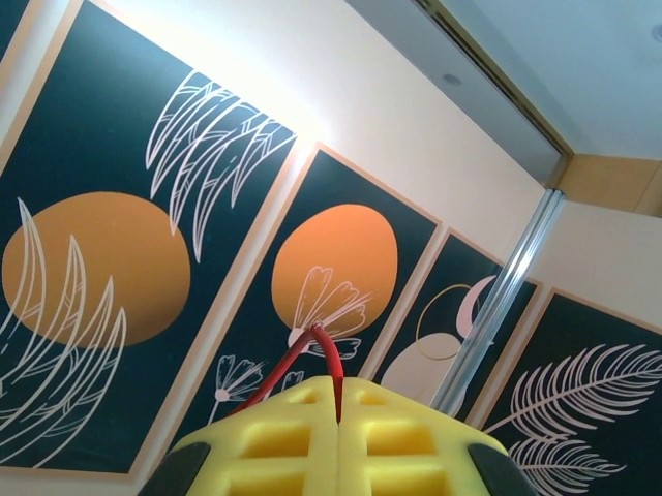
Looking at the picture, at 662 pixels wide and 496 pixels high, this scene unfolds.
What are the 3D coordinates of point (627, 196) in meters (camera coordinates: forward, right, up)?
(2.657, 1.957, 0.351)

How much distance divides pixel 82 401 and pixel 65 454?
88 mm

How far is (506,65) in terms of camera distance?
7.877 ft

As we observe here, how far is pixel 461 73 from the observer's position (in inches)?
97.29

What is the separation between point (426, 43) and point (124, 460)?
2.389 meters

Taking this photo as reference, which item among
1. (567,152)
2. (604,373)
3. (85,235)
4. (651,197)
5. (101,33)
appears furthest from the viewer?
(567,152)

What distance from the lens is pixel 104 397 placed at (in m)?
0.604

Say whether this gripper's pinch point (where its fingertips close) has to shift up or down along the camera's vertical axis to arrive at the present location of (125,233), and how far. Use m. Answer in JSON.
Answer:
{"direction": "up", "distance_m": 0.058}

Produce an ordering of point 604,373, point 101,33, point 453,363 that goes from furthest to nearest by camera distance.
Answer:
point 453,363, point 604,373, point 101,33

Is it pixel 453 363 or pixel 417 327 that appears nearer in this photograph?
pixel 417 327

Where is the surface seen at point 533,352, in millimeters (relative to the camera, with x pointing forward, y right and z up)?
(868, 436, -219)

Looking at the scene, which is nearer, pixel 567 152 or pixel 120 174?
pixel 120 174

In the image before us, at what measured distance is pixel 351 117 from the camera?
0.664 meters

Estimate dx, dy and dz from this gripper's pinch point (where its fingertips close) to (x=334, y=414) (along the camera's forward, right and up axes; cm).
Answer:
(-2.0, 0.0, 0.5)

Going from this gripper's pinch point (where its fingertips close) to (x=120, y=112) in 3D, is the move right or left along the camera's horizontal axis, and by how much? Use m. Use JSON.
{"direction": "left", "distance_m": 0.264}

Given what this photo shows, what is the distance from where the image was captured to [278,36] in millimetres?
576

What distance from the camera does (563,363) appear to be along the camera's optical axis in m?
0.816

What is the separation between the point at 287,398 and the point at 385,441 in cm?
2.0

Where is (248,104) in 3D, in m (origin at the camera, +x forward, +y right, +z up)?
(0.583, -0.115, 0.208)

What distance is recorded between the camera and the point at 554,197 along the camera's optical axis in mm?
928

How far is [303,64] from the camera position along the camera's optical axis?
604 millimetres

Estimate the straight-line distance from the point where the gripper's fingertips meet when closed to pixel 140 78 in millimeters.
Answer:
544

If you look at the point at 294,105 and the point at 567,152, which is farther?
the point at 567,152

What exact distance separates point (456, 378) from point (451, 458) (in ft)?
3.227

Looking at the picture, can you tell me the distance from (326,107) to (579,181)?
9.740 ft

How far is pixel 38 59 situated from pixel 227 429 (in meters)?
0.560

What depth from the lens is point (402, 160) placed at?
0.736m
